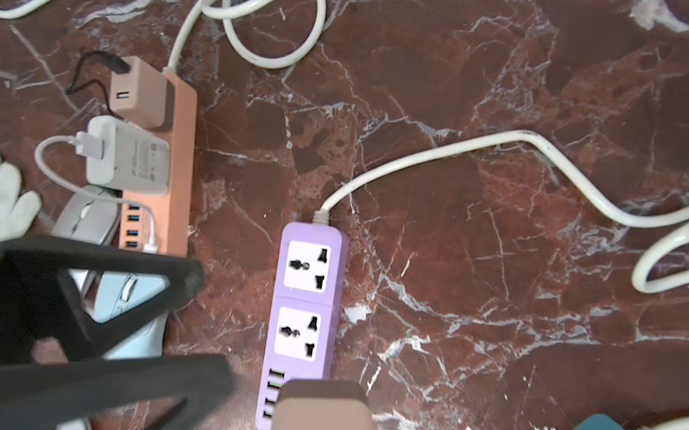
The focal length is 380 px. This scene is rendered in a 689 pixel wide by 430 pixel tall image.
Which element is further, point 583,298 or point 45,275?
point 583,298

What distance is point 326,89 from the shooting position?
348 millimetres

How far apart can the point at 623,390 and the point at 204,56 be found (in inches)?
16.89

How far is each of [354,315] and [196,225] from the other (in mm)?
166

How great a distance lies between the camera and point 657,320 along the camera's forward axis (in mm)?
278

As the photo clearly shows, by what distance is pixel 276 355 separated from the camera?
0.29m

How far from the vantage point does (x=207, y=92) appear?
1.216 ft

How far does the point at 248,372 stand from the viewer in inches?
12.76

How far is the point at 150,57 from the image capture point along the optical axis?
1.275 feet

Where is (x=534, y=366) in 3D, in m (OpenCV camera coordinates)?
(0.140, 0.106, 0.286)

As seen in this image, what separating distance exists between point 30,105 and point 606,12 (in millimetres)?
542

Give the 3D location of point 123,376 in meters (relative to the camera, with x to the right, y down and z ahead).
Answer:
(-0.066, 0.045, 0.106)

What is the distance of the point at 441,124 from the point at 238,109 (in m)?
0.18

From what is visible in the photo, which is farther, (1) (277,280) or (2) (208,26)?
(2) (208,26)

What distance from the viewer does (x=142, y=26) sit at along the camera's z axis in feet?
1.30

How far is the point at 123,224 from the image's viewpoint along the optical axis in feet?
1.09

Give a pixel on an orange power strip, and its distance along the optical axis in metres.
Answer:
(177, 165), 0.339 metres

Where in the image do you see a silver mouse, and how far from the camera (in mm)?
(84,217), 350 mm

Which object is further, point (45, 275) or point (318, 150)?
point (318, 150)
